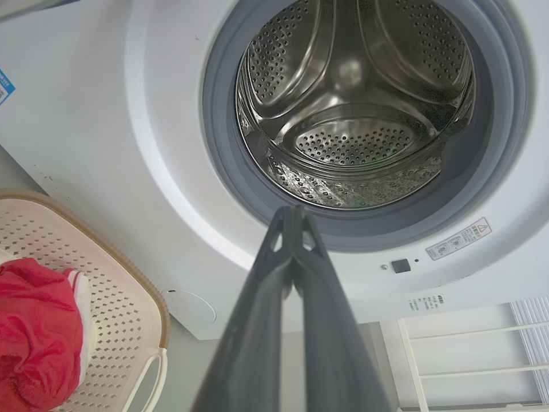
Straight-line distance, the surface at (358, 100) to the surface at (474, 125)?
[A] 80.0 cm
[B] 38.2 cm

B

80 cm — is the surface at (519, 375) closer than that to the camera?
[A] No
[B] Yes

A

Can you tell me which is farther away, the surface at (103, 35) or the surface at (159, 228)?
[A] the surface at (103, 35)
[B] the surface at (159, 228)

B

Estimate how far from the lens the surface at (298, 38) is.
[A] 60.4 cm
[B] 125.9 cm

A

